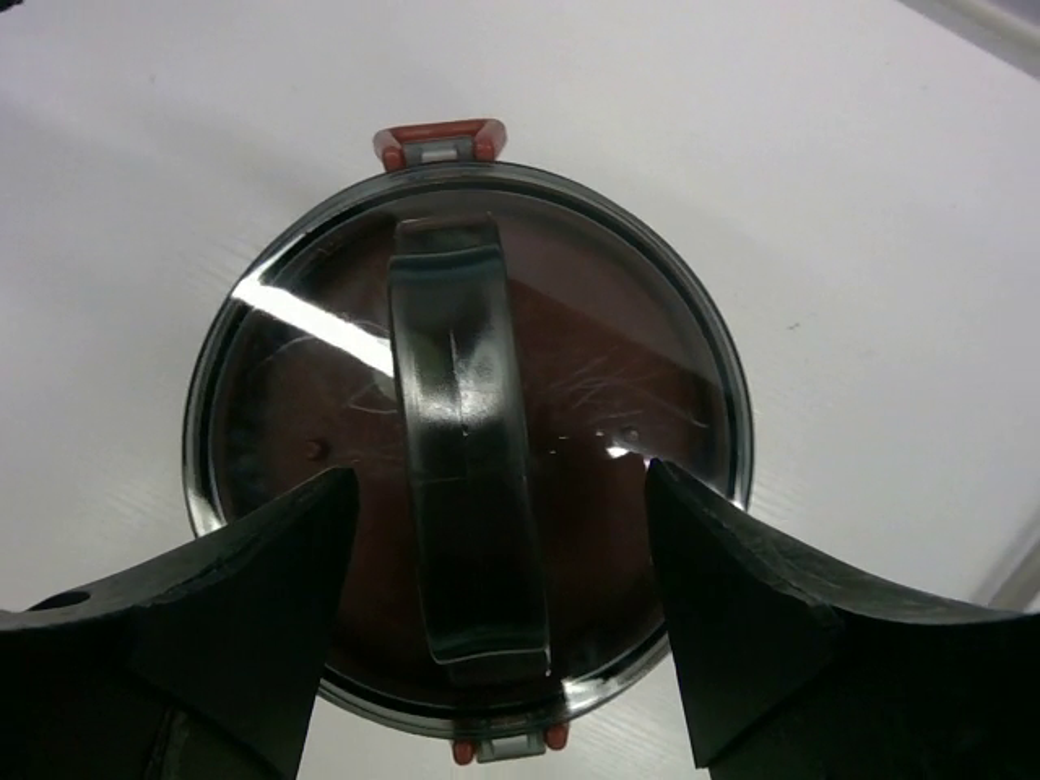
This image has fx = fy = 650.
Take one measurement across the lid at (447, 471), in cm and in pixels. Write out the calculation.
True span ≈ 14.2 cm
Edge pixels: (330, 695), (594, 193)
Span in pixels = √((594 - 330)² + (695 - 193)²) = 567 px
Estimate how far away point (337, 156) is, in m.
0.335
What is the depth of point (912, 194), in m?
0.352
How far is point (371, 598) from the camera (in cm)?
15.8
